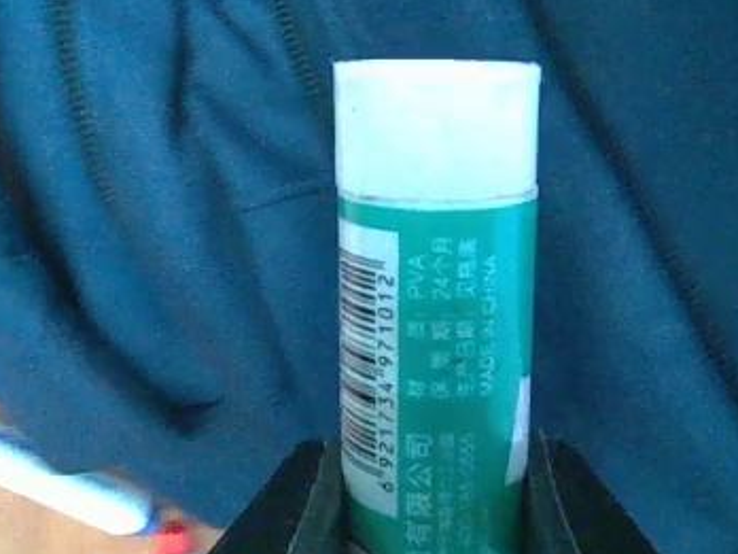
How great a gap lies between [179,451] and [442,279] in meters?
0.144

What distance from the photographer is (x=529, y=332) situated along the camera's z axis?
0.081 metres

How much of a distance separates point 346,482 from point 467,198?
3.3 cm

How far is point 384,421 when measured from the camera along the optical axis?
0.261 feet

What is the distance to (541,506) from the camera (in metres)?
0.077

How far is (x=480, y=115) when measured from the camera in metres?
0.070

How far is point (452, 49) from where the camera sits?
0.537 ft

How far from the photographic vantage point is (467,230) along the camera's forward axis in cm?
7.3

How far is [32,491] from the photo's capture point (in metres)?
0.238

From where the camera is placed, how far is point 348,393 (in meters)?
0.083

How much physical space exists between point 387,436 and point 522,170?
28mm

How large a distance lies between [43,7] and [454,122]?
0.130 m

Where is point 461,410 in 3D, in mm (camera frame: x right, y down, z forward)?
(9, 12, 78)

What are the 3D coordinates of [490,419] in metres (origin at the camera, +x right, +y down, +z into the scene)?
(0.011, 0.013, 0.079)
